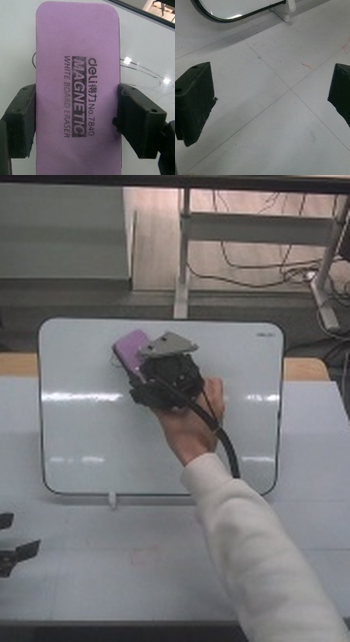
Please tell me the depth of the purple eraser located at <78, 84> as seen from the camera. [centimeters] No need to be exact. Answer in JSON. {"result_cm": 9}
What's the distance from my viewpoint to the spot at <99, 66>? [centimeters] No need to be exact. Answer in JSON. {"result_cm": 10}
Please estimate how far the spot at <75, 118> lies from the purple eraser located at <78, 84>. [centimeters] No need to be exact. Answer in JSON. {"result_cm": 2}
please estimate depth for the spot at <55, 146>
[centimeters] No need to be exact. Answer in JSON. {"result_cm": 9}
